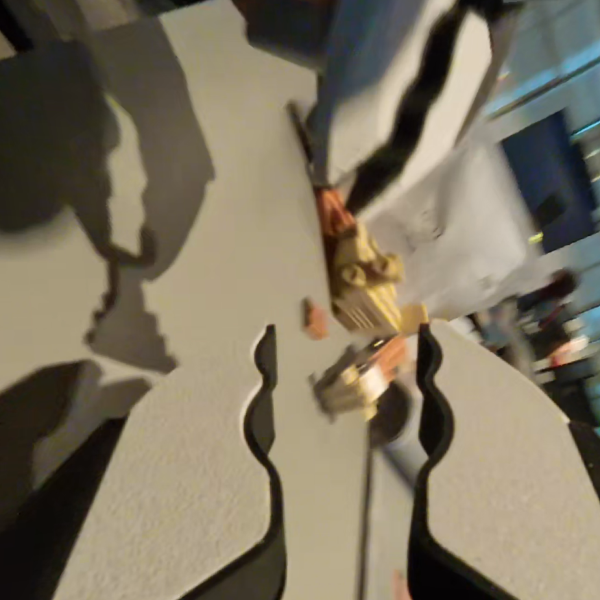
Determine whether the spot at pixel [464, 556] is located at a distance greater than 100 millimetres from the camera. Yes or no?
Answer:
No.
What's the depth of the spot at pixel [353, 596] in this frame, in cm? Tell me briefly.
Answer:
The spot at pixel [353, 596] appears at a camera distance of 24.5 centimetres.
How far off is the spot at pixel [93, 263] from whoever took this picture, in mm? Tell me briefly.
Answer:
The depth of the spot at pixel [93, 263] is 201 millimetres.
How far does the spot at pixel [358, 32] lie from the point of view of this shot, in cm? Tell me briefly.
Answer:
The spot at pixel [358, 32] lies at roughly 14.8 centimetres from the camera.
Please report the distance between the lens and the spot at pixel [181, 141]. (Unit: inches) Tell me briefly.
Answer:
Measured from the camera, the spot at pixel [181, 141] is 11.6 inches away.
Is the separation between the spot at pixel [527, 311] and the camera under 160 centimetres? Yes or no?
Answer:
No.
